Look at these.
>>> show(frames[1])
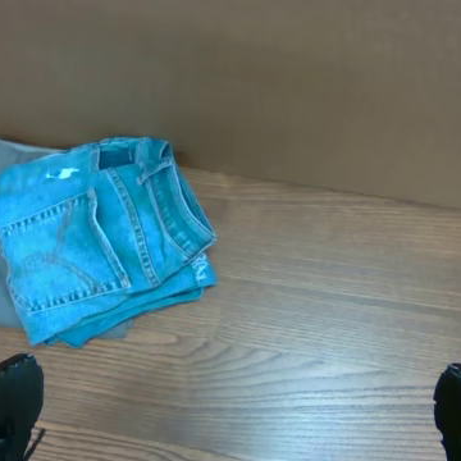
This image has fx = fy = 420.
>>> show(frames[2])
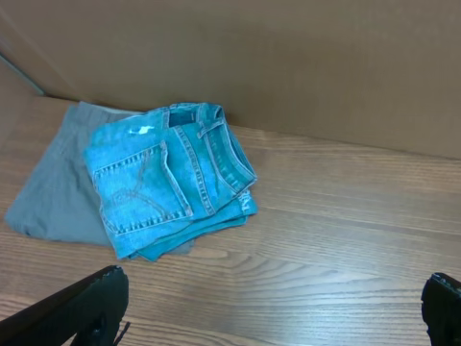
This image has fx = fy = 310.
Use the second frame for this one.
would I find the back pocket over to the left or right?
left
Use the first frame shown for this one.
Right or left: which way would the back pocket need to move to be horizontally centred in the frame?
right
